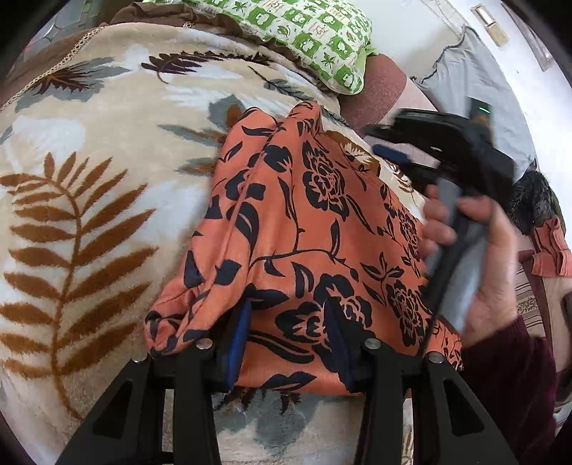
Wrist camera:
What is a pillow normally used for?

A pillow is normally used to support the head while resting or sleeping.

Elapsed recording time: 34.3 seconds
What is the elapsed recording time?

The elapsed recording time is 34.3 seconds.

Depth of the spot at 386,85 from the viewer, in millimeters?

365

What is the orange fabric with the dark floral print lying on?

It is lying on a cream fabric surface with a brown leaf pattern.

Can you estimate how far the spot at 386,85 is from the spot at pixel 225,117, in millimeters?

421

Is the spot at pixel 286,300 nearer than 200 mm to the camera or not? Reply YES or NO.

YES

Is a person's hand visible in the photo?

Yes, a person's hand is visible on the right side, holding a grey and black device.

